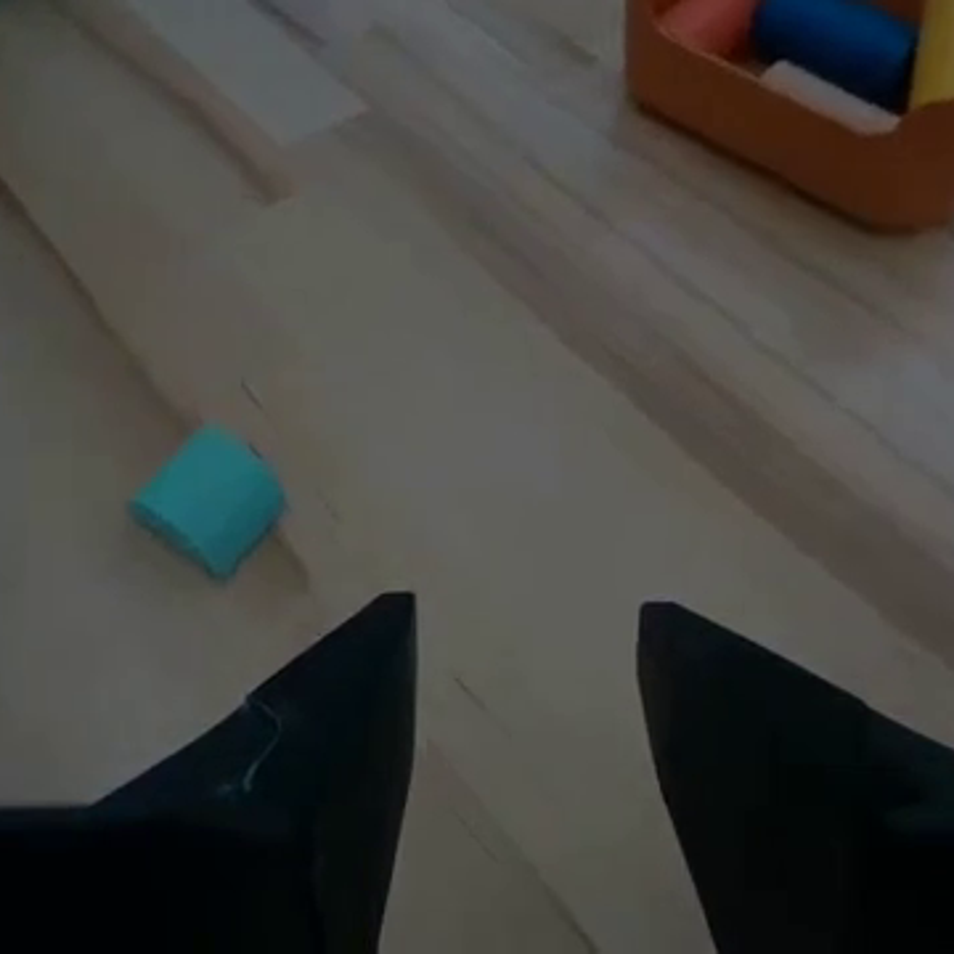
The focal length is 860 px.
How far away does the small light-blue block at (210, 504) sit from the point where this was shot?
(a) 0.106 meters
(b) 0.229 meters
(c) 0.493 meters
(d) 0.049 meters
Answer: (b) 0.229 meters
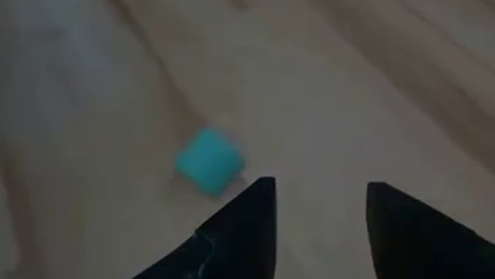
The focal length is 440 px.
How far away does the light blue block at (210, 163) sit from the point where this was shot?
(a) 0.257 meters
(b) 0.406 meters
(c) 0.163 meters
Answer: (a) 0.257 meters
